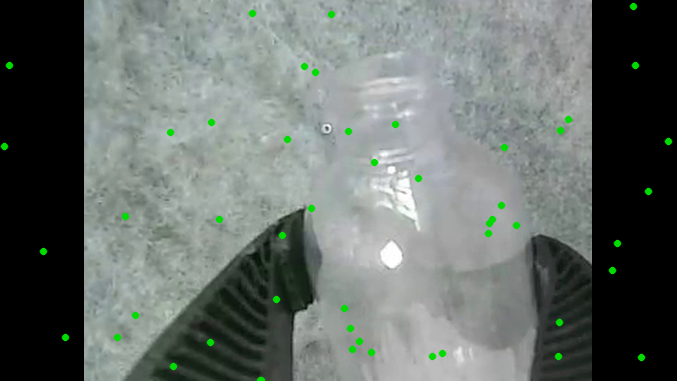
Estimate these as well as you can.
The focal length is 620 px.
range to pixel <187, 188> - 17.5 centimeters
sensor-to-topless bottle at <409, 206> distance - 13.2 centimeters
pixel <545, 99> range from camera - 17.2 centimeters
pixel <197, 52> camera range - 17.2 centimeters
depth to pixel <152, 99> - 17.3 centimeters
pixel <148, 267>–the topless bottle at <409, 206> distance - 8.2 centimeters
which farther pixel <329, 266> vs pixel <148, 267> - Pixel <148, 267>
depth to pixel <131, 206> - 17.6 centimeters
